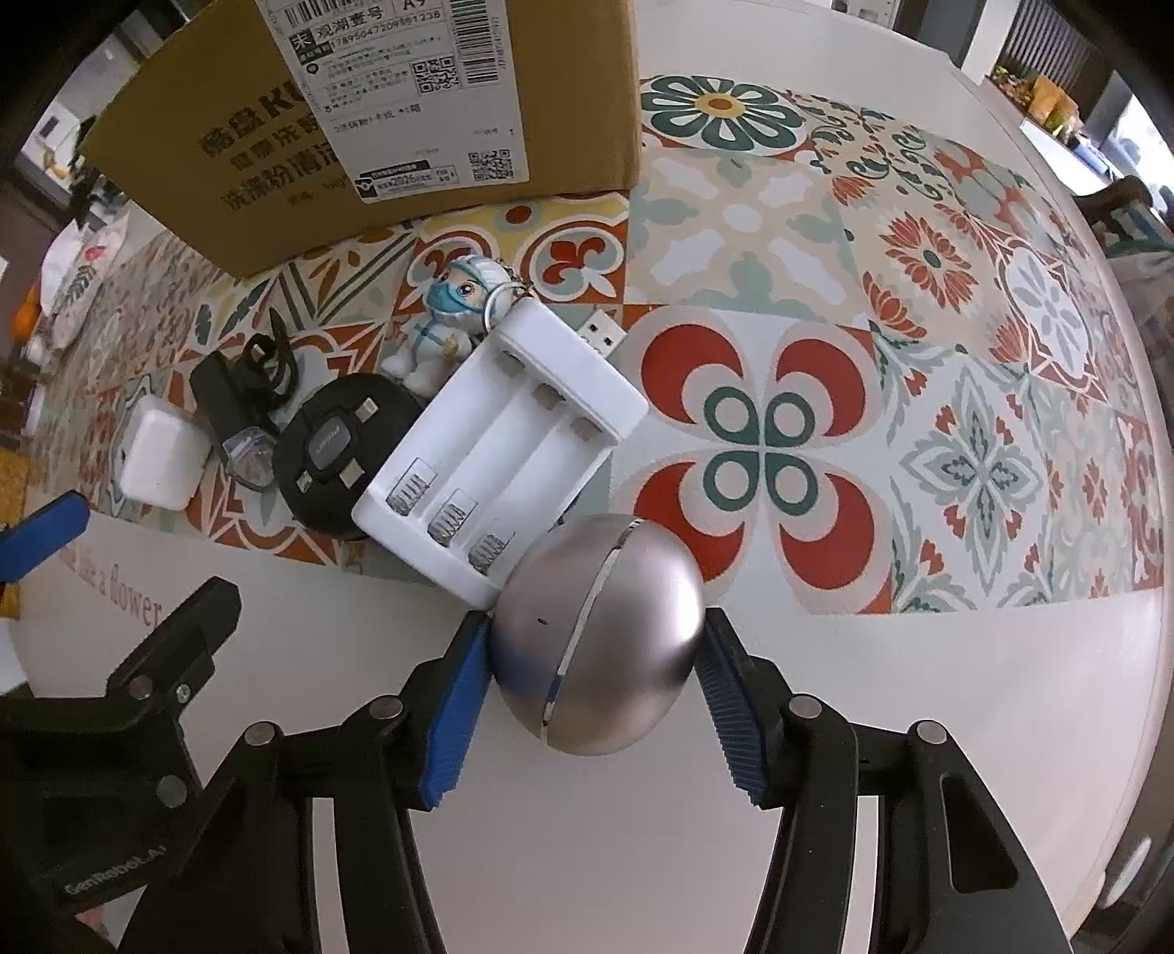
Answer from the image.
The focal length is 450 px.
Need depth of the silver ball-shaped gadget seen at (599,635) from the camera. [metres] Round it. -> Depth: 0.10 metres.
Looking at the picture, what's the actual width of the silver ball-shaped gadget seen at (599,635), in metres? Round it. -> I'd say 0.05 metres.
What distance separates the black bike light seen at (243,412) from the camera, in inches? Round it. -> About 5 inches.
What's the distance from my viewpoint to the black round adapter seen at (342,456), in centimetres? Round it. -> Around 12 centimetres.
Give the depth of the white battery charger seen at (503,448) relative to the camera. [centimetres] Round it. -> It's roughly 12 centimetres from the lens.
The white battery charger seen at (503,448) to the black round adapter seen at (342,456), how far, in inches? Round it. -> Roughly 2 inches in a straight line.
